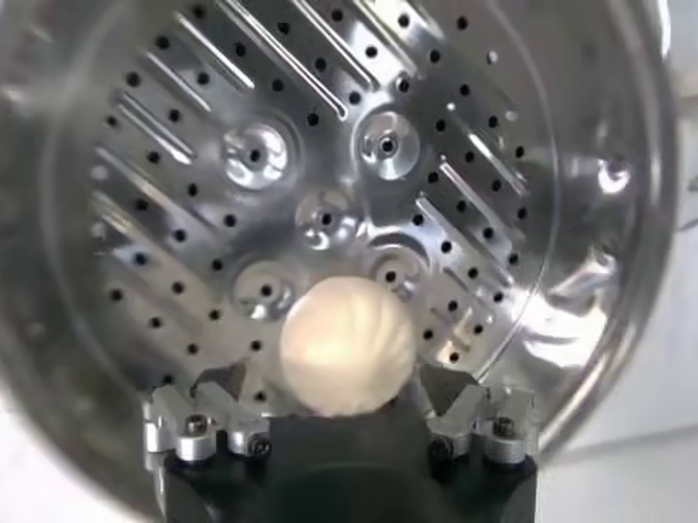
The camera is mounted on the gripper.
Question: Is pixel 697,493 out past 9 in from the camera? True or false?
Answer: true

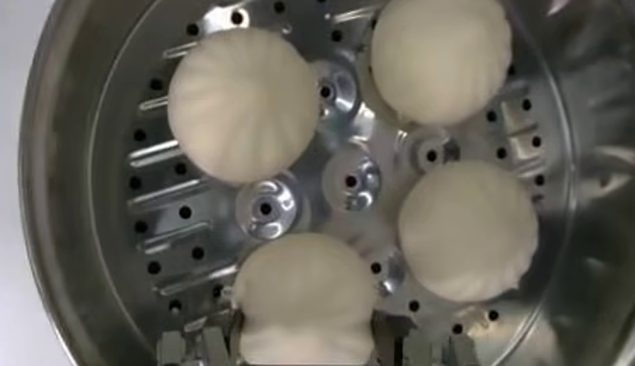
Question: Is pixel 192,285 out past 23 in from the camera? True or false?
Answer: false

